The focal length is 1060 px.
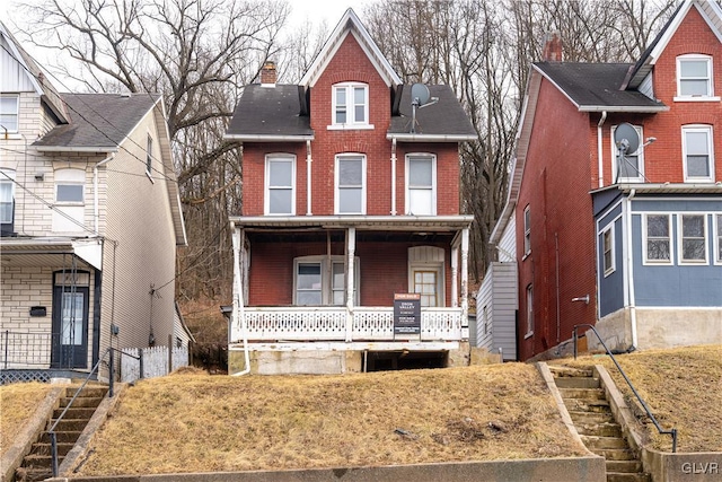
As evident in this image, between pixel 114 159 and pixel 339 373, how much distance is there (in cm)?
932

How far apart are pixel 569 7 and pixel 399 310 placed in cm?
2998

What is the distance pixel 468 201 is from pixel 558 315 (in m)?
22.0

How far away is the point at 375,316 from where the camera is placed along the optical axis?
87.7 ft

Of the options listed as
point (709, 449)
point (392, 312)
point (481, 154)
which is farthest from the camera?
point (481, 154)

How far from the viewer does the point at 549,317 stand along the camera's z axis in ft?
108

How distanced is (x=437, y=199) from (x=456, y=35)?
26.3 metres

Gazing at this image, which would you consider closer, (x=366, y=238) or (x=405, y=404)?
(x=405, y=404)

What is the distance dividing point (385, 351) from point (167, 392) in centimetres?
707

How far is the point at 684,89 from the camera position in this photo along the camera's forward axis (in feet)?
97.8

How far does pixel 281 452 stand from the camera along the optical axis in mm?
18312

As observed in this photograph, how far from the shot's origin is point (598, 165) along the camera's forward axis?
29.2m

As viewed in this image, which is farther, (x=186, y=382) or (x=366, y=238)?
(x=366, y=238)

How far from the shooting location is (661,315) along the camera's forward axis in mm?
25625

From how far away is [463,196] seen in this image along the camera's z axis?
53.4 m

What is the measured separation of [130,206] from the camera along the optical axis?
31.9 m

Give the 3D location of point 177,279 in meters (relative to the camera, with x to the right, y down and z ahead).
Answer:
(-7.91, 1.65, 45.91)

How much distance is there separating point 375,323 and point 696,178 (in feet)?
32.9

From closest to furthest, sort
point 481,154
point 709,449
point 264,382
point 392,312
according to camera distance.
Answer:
1. point 709,449
2. point 264,382
3. point 392,312
4. point 481,154

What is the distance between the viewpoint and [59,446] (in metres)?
19.2

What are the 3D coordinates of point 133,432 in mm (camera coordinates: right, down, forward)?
(-4139, 3492, 19375)

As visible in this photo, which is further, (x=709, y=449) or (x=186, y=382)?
(x=186, y=382)

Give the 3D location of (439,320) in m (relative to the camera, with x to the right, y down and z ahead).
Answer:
(1.98, 1.99, 26.81)
